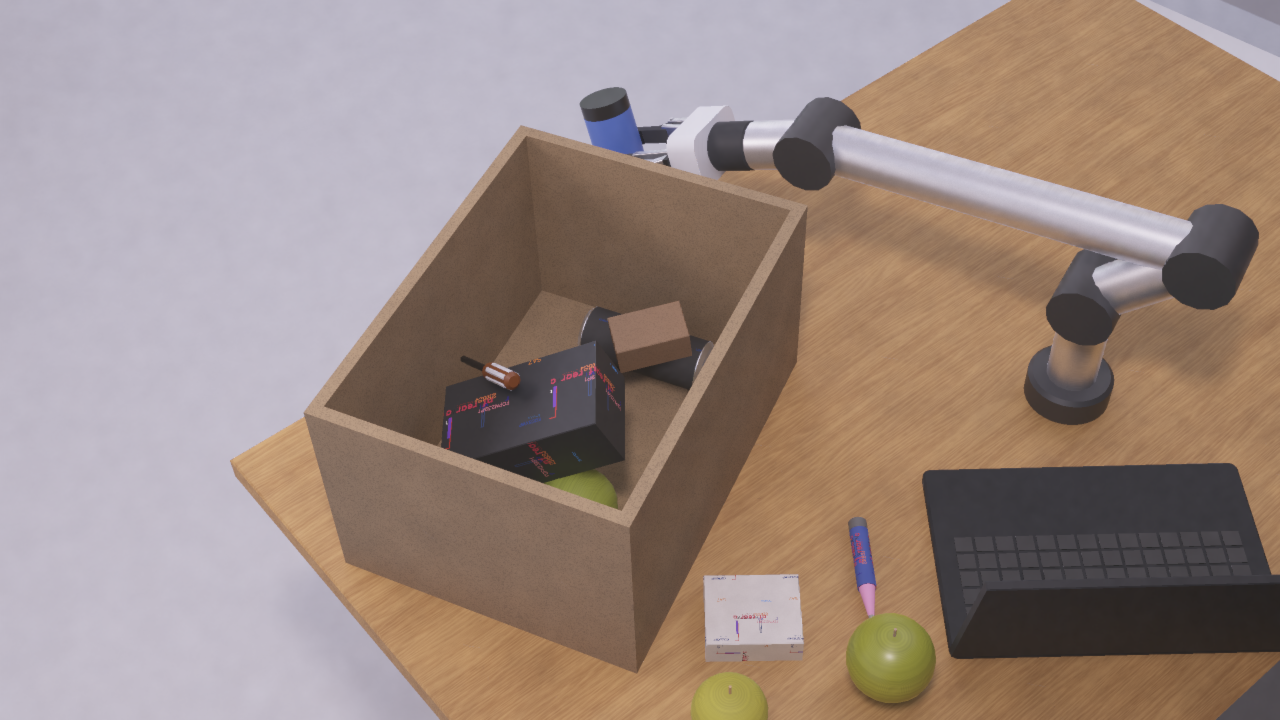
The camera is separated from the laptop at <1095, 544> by 1.50 meters.
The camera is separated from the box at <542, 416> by 1.45 meters.
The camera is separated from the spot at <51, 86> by 3.07 meters.
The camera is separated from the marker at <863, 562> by 1.49 meters.
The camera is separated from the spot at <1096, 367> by 1.58 meters.
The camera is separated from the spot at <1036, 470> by 1.56 meters.
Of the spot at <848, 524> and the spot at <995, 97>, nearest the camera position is the spot at <848, 524>.
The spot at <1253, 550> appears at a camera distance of 1.49 meters.
